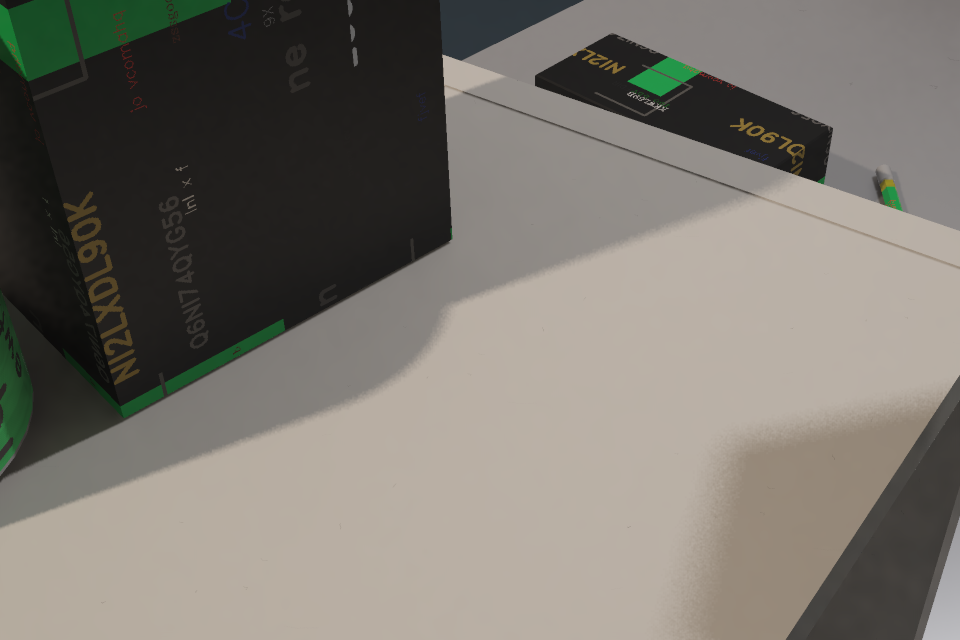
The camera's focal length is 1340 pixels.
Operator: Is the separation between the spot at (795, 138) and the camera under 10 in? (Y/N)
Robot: N
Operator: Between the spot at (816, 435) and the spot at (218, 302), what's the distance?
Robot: 5.1 in
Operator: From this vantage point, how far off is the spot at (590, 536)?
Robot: 10.3 in
